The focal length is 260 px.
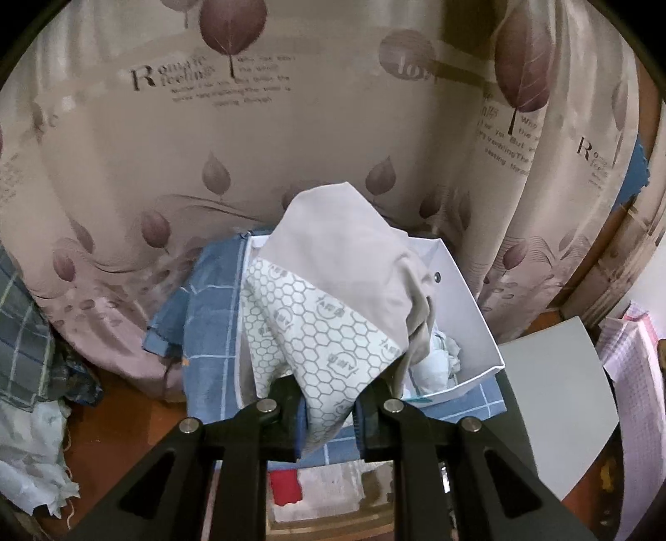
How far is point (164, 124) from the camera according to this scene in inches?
10.88

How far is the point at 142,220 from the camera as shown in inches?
14.88

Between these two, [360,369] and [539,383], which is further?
[539,383]

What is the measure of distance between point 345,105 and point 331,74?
0.188 ft

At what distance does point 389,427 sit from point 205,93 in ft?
1.394

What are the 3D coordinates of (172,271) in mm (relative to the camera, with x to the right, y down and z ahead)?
(-350, -36, 496)

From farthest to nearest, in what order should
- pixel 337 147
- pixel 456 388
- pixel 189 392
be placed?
pixel 337 147 > pixel 189 392 > pixel 456 388

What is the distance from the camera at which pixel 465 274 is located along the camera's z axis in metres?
0.443

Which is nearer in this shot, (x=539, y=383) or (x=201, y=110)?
(x=201, y=110)

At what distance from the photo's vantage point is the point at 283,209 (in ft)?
1.626

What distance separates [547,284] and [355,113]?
70.7 centimetres

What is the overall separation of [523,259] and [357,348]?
0.579 m

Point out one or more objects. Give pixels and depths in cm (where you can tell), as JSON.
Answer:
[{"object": "honeycomb band", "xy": [329, 304]}, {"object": "white box", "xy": [466, 300], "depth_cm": 32.6}]

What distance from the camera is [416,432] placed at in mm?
64

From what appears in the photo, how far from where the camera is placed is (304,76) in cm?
26.7

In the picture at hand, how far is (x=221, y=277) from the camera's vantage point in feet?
1.394

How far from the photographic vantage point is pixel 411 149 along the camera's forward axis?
15.02 inches

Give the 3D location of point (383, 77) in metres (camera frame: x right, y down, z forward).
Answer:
(0.077, -0.302, 0.271)
